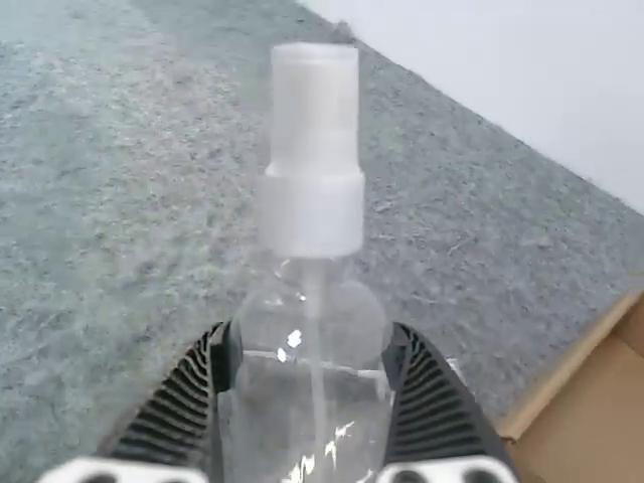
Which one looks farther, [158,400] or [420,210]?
[420,210]

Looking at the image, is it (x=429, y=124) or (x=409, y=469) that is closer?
(x=409, y=469)

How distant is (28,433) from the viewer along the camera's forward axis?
21.3 cm

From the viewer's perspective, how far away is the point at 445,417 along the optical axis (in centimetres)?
8.9

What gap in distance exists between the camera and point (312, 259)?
0.368ft

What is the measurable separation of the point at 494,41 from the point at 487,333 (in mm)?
267

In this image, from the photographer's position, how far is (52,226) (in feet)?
0.911

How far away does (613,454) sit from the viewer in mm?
251

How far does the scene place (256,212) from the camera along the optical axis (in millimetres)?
306

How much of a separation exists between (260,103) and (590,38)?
0.268m

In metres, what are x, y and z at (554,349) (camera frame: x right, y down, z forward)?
(0.141, 0.068, 0.287)

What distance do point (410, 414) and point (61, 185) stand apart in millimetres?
290

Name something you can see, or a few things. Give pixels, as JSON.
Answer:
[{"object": "clear bottle", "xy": [307, 313]}]

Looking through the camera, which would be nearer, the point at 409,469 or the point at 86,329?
the point at 409,469

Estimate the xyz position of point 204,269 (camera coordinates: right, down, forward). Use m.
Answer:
(-0.076, 0.016, 0.275)

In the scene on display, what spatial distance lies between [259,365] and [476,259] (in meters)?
0.236

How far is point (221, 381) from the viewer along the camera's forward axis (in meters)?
0.111

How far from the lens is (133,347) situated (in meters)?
0.242
